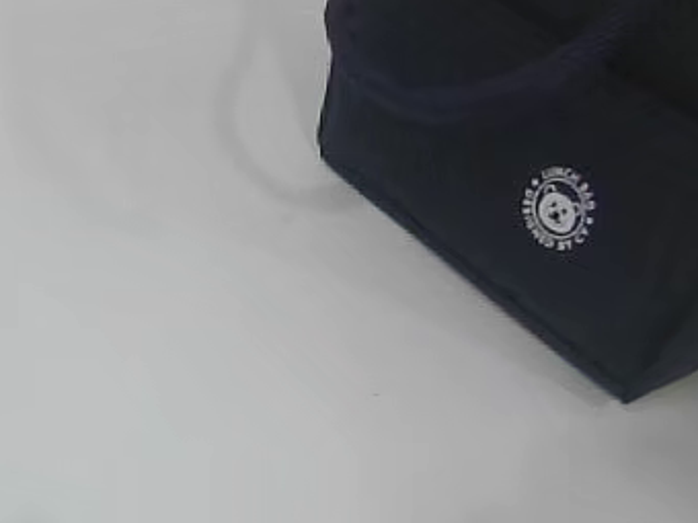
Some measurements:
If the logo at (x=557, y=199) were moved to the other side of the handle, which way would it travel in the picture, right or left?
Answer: left
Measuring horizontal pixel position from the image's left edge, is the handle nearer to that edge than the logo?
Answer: yes
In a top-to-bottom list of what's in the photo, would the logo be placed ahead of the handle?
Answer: no
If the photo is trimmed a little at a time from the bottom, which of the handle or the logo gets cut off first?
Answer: the logo
